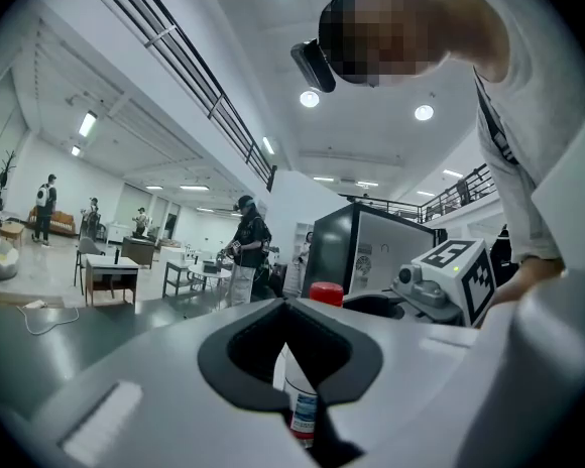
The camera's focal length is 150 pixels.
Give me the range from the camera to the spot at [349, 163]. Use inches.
Roughly 262.1 inches

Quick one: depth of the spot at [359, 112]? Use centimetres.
Roughly 392.7 centimetres

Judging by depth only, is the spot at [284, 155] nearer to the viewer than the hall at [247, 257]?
No

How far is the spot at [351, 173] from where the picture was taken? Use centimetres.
Roughly 733.4 centimetres

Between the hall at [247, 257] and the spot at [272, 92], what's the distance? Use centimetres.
Roughly 475.9 centimetres

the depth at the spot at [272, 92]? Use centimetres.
Roughly 339.0 centimetres

